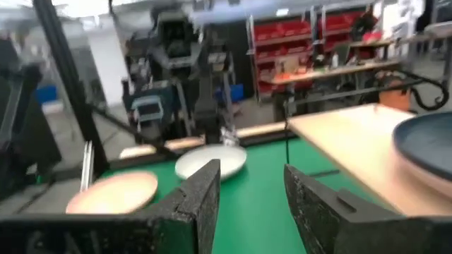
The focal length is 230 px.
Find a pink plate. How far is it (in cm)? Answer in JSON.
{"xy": [121, 193], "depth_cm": 54.4}
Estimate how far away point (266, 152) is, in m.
0.658
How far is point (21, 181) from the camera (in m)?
0.669
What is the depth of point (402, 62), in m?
2.867
